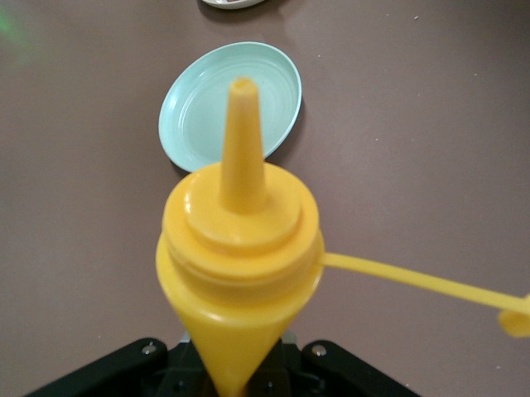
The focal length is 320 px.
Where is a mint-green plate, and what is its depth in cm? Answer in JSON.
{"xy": [192, 119], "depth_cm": 44.6}
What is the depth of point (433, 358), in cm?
27.6
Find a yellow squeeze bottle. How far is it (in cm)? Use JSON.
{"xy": [240, 250], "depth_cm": 8.2}
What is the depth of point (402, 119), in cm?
35.8
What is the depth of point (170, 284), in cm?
8.9
